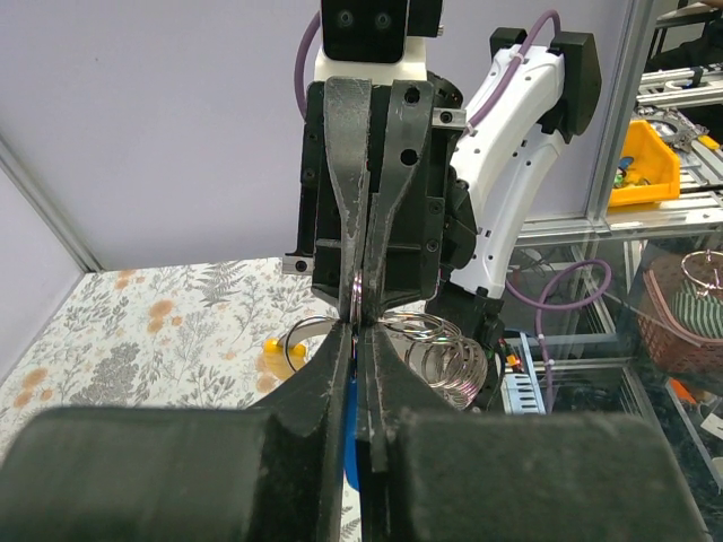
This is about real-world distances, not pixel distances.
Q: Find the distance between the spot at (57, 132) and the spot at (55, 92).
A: 76 millimeters.
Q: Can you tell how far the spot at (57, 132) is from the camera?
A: 752 millimeters.
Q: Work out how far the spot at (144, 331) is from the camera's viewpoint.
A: 757 millimeters.
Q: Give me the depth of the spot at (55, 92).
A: 704 millimeters.
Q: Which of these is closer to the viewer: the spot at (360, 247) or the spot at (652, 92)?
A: The spot at (360, 247).
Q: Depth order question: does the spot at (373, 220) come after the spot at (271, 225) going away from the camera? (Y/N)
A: N.
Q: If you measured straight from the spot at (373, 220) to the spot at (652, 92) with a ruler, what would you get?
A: 1253 millimeters.
